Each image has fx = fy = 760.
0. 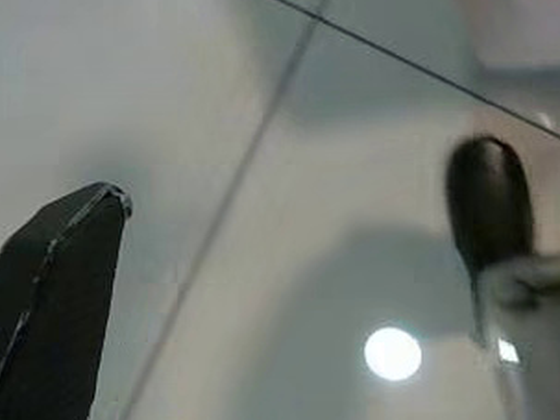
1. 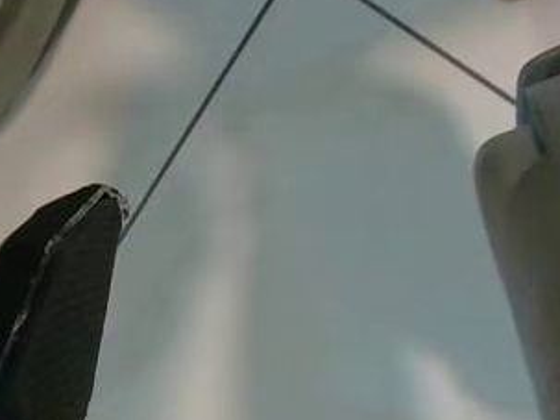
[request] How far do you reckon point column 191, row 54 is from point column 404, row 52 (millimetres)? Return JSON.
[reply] {"value_mm": 131}
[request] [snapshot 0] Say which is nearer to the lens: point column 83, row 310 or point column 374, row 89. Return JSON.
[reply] {"value": "point column 83, row 310"}
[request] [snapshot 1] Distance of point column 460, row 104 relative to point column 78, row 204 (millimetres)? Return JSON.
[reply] {"value_mm": 358}
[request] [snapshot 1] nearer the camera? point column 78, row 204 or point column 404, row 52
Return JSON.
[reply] {"value": "point column 78, row 204"}
